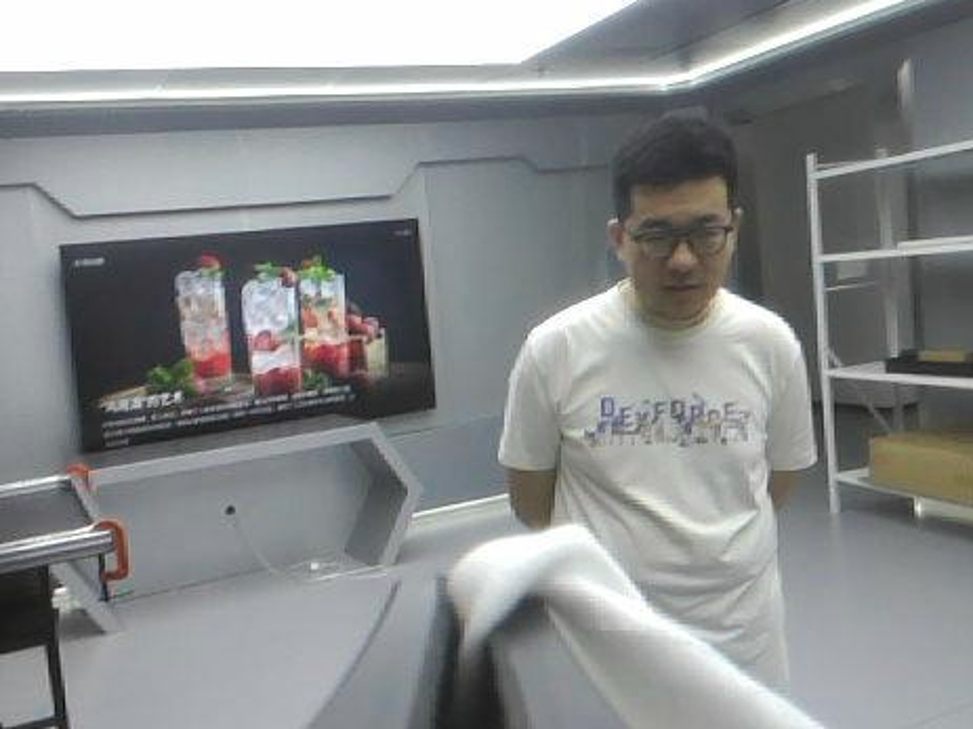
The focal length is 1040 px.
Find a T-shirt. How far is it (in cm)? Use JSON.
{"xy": [665, 429], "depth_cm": 146.0}
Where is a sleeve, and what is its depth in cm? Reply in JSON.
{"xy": [528, 444], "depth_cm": 157.6}
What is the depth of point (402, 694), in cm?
8.8
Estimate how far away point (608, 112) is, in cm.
572.5
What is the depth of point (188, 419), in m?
4.862
